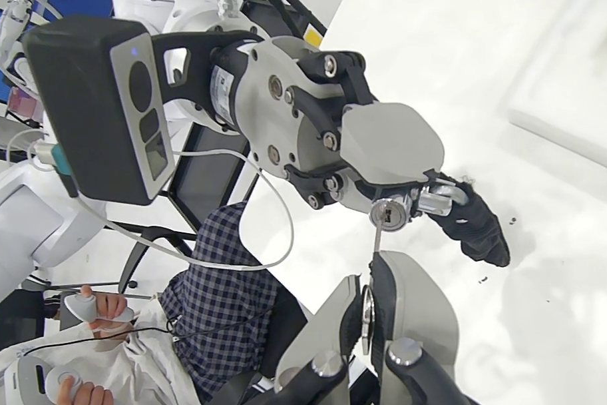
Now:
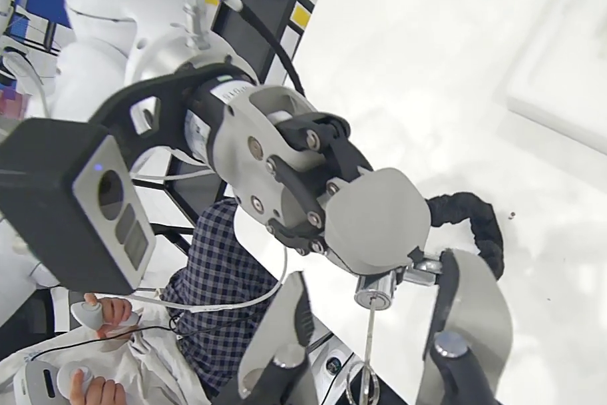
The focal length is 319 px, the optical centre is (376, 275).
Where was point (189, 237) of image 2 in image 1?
[191, 242]
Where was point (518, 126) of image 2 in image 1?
[519, 138]
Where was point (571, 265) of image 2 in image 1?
[569, 269]
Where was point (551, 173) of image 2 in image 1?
[550, 182]
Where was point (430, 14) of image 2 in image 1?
[438, 35]
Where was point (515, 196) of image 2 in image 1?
[516, 202]
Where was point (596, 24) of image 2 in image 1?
[592, 46]
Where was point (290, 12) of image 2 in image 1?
[303, 32]
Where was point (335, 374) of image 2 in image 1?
hidden
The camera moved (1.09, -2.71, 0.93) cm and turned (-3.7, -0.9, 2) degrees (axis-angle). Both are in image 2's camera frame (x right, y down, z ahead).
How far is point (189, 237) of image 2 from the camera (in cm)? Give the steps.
Match in image 1: (191, 242)
Lens distortion: small
Without the rotation = (191, 242) rotated by (3.7, 0.9, -2) degrees = (195, 228)
Shift in y = 228 - 237 = -9 px, too small to triangulate
Depth ≈ 102.8 cm
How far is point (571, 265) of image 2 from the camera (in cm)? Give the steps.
Match in image 1: (569, 269)
Lens distortion: too large to triangulate
Depth ≈ 35.0 cm
